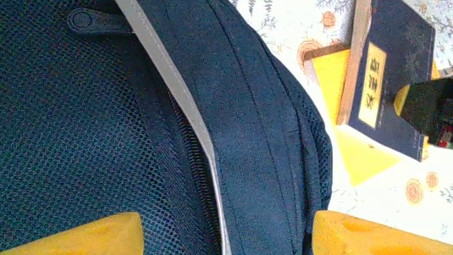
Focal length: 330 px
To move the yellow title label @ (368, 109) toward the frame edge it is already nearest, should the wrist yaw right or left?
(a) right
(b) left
(b)

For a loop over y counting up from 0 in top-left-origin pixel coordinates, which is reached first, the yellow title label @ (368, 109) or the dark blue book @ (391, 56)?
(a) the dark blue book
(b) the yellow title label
(a)

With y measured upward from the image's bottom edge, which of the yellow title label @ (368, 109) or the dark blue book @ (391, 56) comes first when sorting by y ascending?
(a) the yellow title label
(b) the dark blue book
(a)

